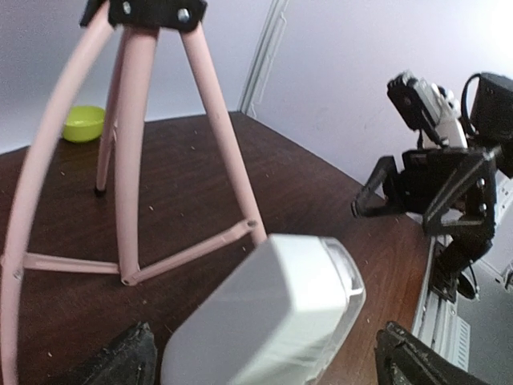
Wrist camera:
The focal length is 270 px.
With respect to the pink stick at column 97, row 35, where is the pink tripod-legged metal music stand at column 127, row 99 in depth from the camera: farther or closer?

farther

Please indicate whether the robot's gripper is to the left or right of the pink stick at column 97, row 35 in the image.

right

Name the horizontal direction in the image that the pink tripod-legged metal music stand at column 127, row 99 should be moved to align with the gripper.

right

To reach the pink stick at column 97, row 35, which vertical direction in the picture must the pink tripod-legged metal music stand at column 127, row 99 travel?

up

